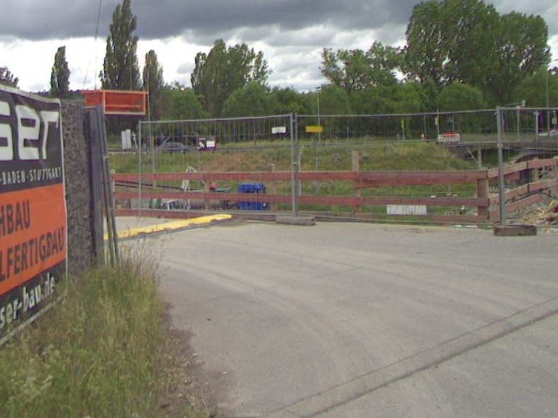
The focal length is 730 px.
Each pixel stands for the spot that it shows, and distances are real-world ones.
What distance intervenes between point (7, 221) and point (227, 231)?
7.81 metres

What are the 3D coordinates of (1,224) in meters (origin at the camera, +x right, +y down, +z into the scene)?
(-1.80, 0.11, 4.56)

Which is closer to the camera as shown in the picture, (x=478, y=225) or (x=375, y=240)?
(x=375, y=240)

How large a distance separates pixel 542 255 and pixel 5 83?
7528 mm

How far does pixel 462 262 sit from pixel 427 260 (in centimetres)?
40

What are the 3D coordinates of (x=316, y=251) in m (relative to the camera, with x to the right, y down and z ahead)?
(0.46, 0.55, 10.48)

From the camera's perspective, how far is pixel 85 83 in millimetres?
31787

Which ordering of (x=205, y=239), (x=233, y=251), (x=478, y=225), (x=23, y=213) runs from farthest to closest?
(x=478, y=225) > (x=205, y=239) > (x=233, y=251) > (x=23, y=213)

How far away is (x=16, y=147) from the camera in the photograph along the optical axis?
5050 millimetres

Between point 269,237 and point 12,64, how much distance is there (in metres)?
7.16

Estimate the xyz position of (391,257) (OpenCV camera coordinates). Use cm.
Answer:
(139, 58, 1015)

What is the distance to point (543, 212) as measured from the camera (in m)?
15.6

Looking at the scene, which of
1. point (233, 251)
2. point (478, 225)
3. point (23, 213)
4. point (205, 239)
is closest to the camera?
point (23, 213)

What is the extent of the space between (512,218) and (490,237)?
289cm

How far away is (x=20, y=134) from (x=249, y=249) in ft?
18.9

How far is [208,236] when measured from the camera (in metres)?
11.9

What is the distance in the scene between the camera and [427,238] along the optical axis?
38.7 feet

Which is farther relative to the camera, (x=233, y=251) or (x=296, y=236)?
(x=296, y=236)

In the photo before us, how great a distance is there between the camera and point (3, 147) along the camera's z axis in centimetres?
474

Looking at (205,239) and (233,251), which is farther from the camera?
(205,239)

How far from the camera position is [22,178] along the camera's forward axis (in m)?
5.17

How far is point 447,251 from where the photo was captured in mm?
10622

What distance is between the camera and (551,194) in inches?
729
